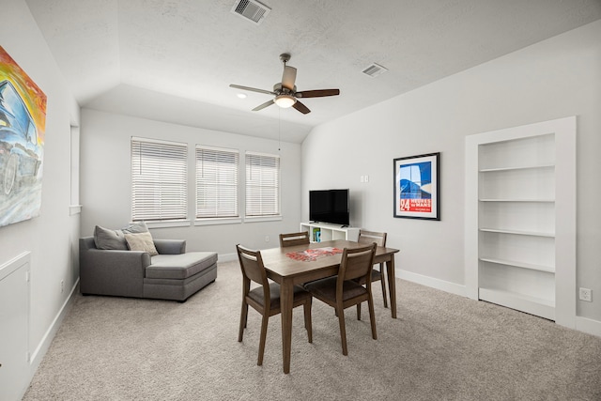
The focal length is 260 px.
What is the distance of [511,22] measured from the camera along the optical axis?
241 centimetres

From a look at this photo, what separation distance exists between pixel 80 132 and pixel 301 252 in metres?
3.93

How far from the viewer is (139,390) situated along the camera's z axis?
174cm

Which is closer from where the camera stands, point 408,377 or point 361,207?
point 408,377

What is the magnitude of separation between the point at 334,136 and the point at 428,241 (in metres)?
2.77

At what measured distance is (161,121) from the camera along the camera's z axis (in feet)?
15.0

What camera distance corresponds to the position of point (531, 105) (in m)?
2.83

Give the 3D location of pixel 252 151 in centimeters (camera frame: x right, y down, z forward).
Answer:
(-106, -107, 560)

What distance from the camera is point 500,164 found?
10.5 feet

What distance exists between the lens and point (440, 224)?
12.0 feet

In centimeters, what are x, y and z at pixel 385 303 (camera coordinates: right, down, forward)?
(99, 121, 300)

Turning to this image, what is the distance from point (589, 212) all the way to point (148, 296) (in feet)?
16.1

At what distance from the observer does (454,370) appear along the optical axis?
1.93 m

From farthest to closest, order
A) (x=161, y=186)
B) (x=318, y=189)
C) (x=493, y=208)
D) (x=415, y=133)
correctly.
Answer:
(x=318, y=189)
(x=161, y=186)
(x=415, y=133)
(x=493, y=208)

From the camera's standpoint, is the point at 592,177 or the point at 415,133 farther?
the point at 415,133

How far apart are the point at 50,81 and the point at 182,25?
1.30 meters

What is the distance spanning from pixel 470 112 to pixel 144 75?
433 centimetres

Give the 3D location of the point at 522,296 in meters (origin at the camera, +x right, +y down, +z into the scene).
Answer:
(2.58, 1.11, 2.98)

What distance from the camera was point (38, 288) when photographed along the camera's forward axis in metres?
2.09

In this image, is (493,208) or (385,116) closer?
(493,208)

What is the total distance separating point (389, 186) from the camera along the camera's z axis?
431 centimetres

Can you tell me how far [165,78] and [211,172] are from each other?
198cm

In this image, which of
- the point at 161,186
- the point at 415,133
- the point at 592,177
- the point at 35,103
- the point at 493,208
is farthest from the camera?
the point at 161,186
